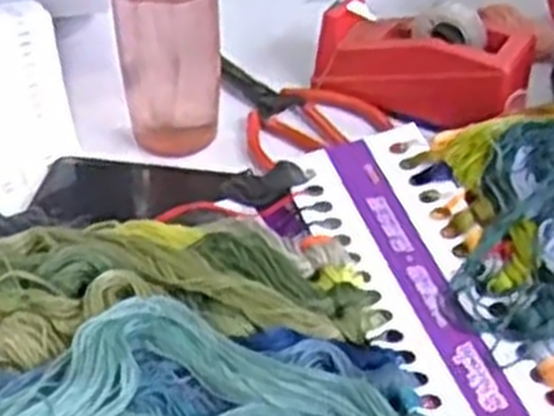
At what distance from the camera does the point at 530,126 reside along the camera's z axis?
1.950ft

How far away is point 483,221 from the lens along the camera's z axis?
54.3 centimetres

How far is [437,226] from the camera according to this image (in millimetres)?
546

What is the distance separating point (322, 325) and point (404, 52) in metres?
0.294

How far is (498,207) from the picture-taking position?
1.807ft

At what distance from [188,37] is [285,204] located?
0.158m

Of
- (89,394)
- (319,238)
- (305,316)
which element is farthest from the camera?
(319,238)

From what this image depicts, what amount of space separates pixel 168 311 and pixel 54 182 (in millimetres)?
345

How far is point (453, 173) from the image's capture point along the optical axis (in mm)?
579

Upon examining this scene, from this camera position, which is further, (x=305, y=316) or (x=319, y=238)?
(x=319, y=238)

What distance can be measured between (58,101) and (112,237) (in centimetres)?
20.2

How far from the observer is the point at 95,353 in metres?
0.438

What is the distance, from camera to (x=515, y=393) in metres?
0.469

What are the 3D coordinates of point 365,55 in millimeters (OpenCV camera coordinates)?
(65, -111, 735)

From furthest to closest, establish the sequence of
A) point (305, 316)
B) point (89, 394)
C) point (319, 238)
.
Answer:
1. point (319, 238)
2. point (305, 316)
3. point (89, 394)

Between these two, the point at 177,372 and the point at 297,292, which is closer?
the point at 177,372

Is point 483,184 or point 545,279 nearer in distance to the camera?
point 545,279

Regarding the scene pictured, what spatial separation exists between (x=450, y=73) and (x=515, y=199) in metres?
0.180

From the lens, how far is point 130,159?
27.54 inches

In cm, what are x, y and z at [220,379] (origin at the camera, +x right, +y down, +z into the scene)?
(-2.5, 7.5, 44.5)

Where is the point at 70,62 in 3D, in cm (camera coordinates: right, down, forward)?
(-16.9, -11.9, 81.4)

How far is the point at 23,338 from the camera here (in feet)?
1.519

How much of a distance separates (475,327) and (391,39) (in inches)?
11.81
